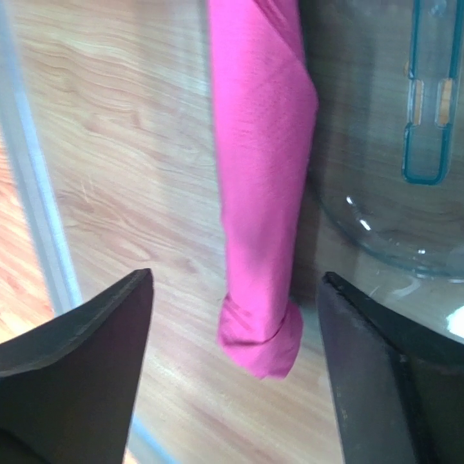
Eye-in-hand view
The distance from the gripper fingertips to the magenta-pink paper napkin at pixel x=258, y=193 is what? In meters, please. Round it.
Around 0.03 meters to the magenta-pink paper napkin at pixel x=258, y=193.
